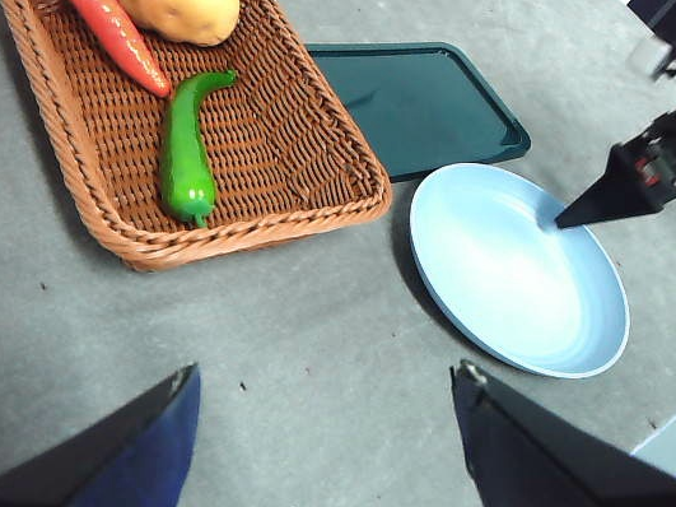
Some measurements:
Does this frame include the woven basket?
yep

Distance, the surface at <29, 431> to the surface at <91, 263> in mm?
102 millimeters

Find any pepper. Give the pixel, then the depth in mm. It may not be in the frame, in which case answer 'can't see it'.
<186, 150>, 365 millimeters

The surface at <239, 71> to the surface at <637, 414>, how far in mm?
407 millimeters

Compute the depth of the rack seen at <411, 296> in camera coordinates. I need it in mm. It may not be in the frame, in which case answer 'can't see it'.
can't see it

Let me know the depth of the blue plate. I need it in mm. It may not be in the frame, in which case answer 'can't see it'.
479 millimeters

